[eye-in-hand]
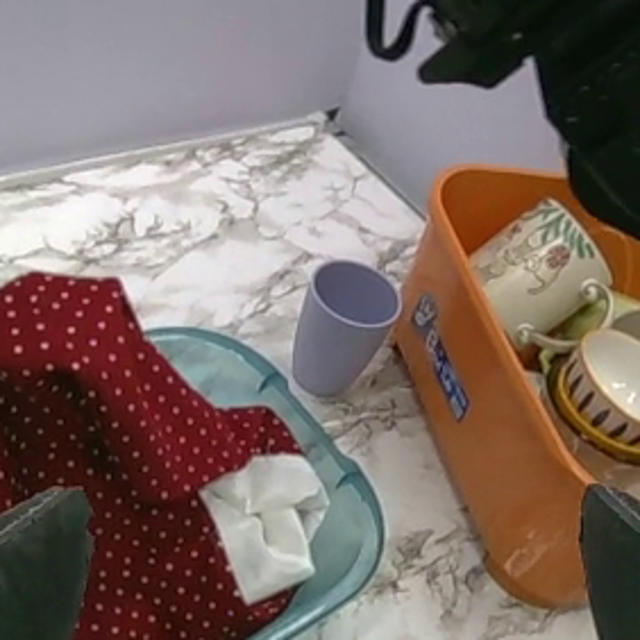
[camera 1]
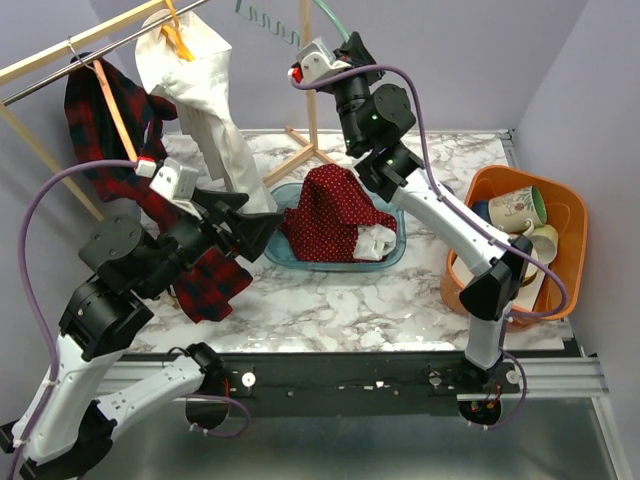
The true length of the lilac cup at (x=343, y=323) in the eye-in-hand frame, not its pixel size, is 11.9cm.
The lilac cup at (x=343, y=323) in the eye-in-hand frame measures 7.3cm across.
